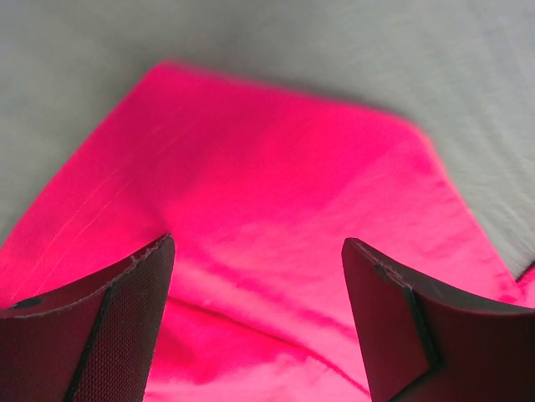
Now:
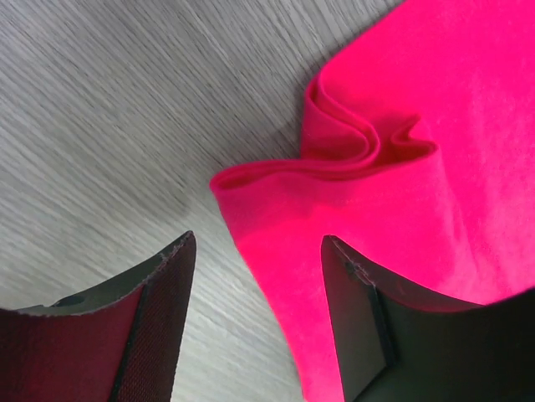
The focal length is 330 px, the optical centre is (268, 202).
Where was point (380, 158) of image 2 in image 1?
hidden
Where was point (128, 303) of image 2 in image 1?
on the gripper
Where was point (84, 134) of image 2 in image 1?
out of view
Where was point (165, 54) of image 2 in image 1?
out of view
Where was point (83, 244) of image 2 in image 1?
out of view
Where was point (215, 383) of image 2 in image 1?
out of view
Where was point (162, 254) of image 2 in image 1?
on the gripper
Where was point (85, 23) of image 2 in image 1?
out of view
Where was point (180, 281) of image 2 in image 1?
on the gripper
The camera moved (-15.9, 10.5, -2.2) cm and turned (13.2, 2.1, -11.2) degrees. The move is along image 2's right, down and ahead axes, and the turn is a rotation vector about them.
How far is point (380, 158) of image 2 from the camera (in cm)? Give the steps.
Same point in image 1: hidden, so can't triangulate
Depth by eye ≈ 16.9 cm
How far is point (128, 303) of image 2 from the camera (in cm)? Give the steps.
Same point in image 1: it moves with the camera, so can't triangulate
Depth by eye ≈ 7.6 cm
